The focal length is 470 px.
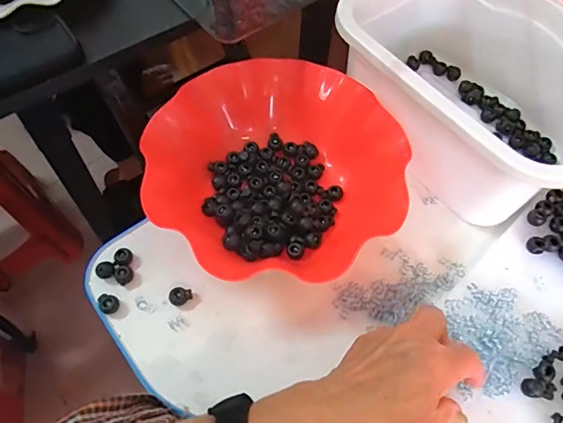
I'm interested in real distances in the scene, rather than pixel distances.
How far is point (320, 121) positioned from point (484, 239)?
193mm

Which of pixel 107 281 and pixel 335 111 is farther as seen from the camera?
pixel 335 111

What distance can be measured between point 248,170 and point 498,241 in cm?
24.4

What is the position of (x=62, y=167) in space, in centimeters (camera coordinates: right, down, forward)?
(-22.8, -4.5, 48.3)

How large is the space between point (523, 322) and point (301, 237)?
19.8 centimetres

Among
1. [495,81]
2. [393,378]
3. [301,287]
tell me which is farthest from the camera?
[495,81]

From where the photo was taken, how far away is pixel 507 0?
44.8 centimetres

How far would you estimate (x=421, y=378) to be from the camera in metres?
0.286

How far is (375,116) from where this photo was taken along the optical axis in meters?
0.430

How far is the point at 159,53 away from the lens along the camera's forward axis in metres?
0.566

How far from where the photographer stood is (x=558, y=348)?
378mm

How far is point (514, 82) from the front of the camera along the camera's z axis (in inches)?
19.54

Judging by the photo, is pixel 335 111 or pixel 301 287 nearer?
pixel 301 287

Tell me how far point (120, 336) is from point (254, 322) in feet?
0.368

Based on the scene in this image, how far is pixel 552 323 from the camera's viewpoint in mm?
388

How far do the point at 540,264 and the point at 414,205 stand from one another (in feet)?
0.398

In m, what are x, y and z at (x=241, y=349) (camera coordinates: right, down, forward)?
(-0.032, 0.112, 0.377)

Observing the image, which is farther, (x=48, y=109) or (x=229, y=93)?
(x=229, y=93)

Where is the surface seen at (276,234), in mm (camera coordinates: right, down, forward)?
(-4, 20, 409)

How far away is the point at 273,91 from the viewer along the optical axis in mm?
464

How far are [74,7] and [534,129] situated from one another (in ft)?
1.552

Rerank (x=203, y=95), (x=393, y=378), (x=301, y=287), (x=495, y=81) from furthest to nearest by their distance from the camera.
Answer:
(x=495, y=81)
(x=203, y=95)
(x=301, y=287)
(x=393, y=378)

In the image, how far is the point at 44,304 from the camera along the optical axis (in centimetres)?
102.6
